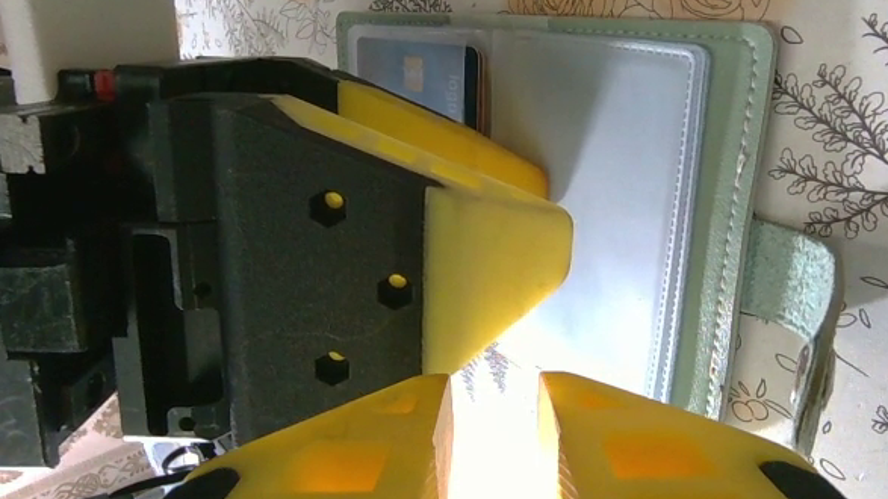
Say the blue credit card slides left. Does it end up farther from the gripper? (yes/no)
yes
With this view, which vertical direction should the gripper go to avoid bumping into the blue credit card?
down
